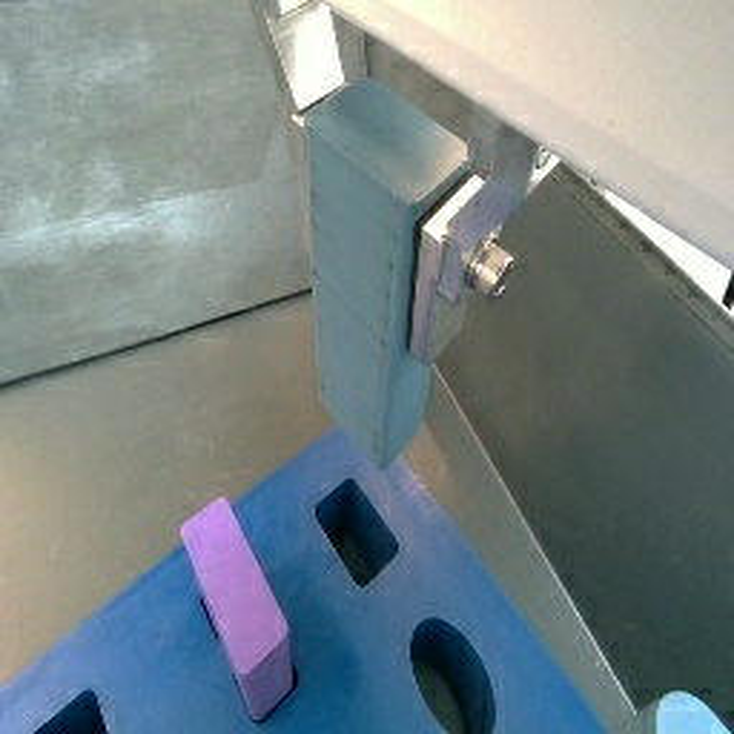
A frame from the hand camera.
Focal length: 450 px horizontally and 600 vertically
Out of the surface at (460,626) and the surface at (182,101), closest to the camera is the surface at (460,626).
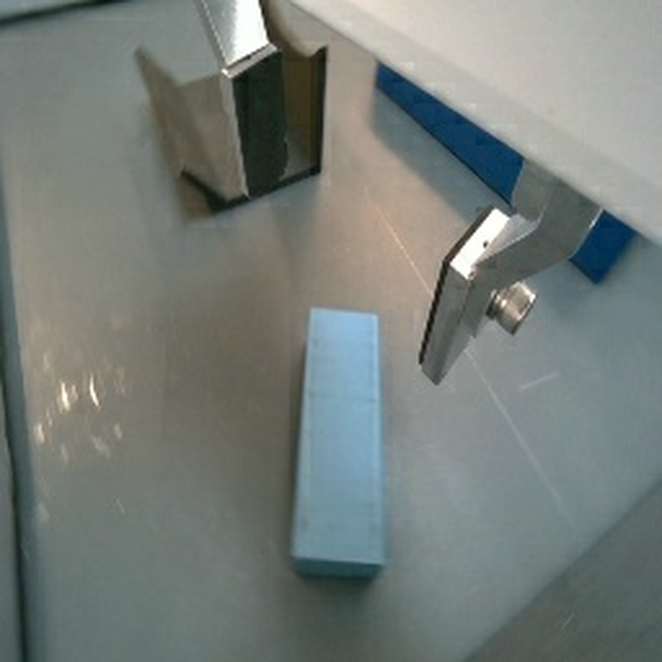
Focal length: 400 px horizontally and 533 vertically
Out of the surface at (236,384) and the surface at (125,505), closest to the camera is the surface at (125,505).
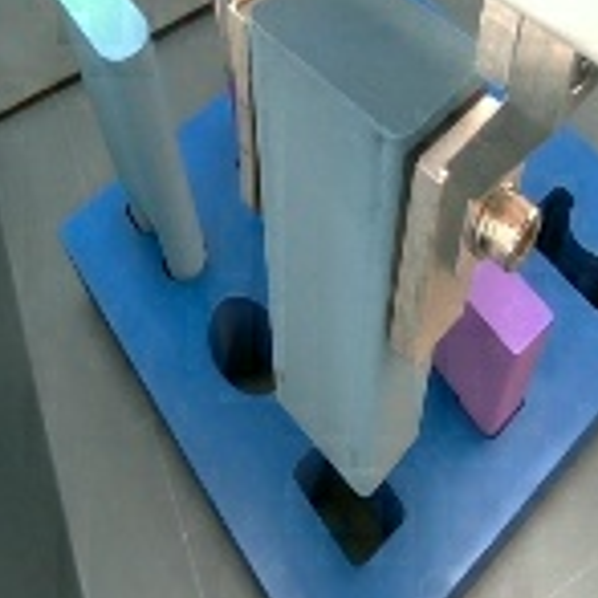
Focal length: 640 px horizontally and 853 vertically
Out of the surface at (583,408) and the surface at (38,87), closest to the camera is the surface at (583,408).
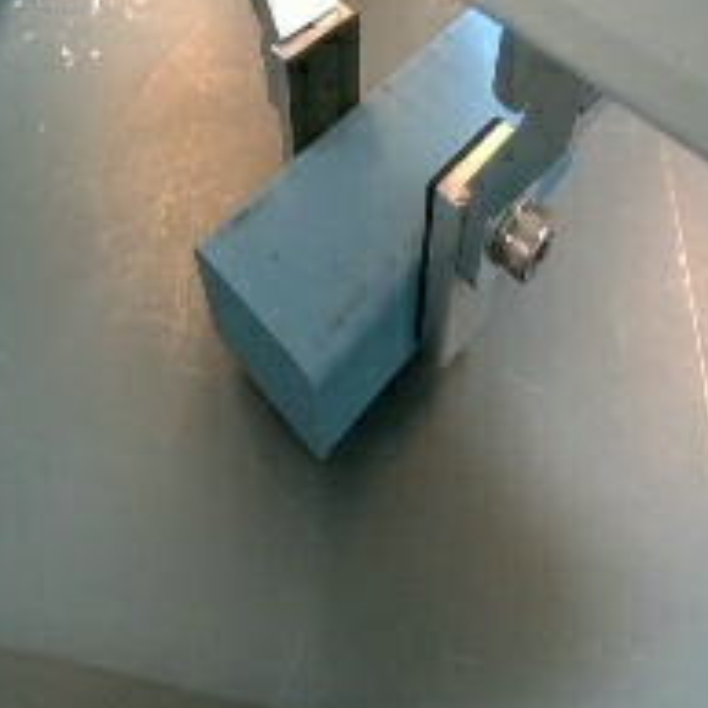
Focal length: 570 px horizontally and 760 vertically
Out of the surface at (203,56) and the surface at (313,34), closest to the camera is the surface at (313,34).
